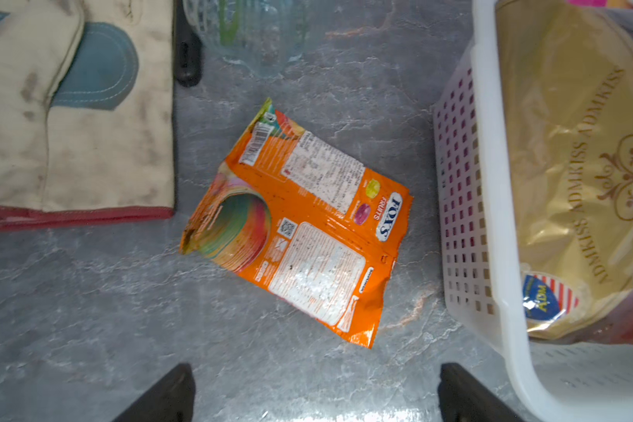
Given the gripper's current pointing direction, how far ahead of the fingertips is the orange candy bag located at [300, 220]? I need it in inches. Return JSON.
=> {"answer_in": 4.7}
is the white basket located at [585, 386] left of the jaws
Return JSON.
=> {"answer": false}
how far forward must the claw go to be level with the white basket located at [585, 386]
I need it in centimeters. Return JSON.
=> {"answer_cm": 3.4}
